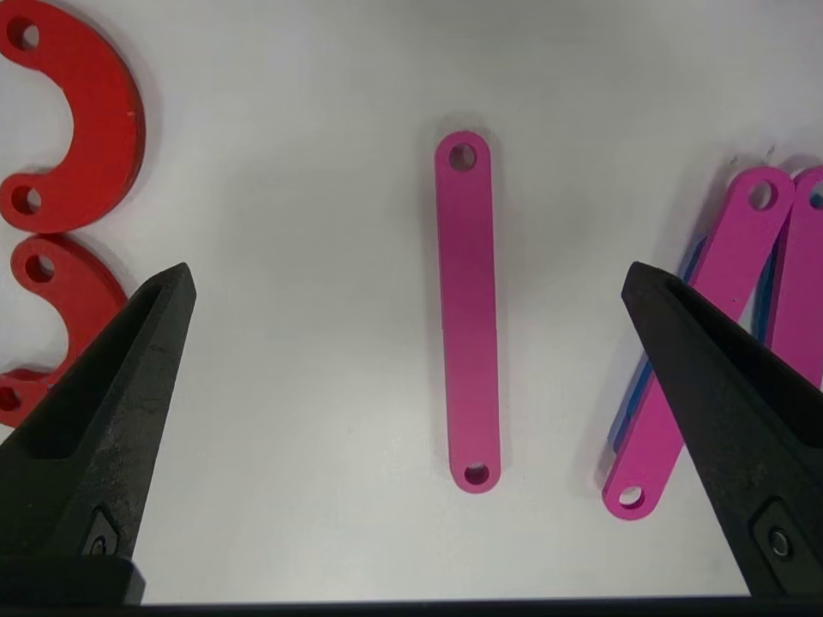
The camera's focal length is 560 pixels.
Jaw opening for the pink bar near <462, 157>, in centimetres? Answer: Around 1.8 centimetres.
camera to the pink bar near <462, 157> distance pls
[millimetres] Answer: Around 183 millimetres.
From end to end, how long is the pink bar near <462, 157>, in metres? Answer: Around 0.128 metres.
